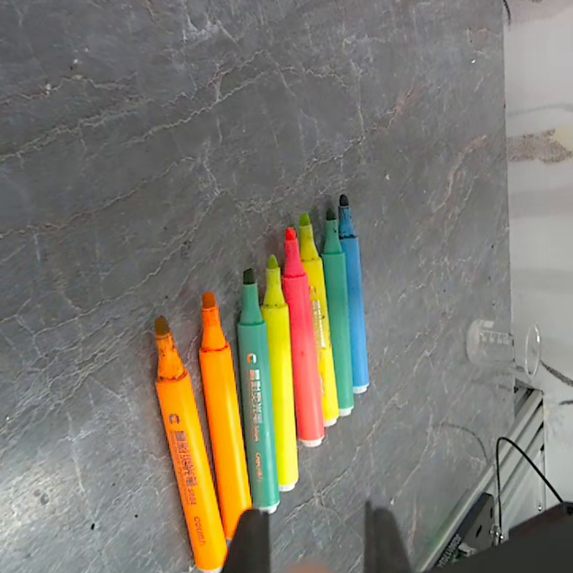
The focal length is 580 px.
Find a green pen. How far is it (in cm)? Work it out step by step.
Position in the image: (331, 227)
Edge pixels: (329, 210), (347, 413)
Apparent span = sqrt((347 - 329)^2 + (413 - 210)^2) = 204 px
Physical span: about 11.9 cm
Distance = focal length * physical span / apparent span = 580 * 11.9 / 204 = 33.8 cm
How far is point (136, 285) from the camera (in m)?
0.253
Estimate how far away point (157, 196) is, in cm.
26.0
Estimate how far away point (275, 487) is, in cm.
30.9
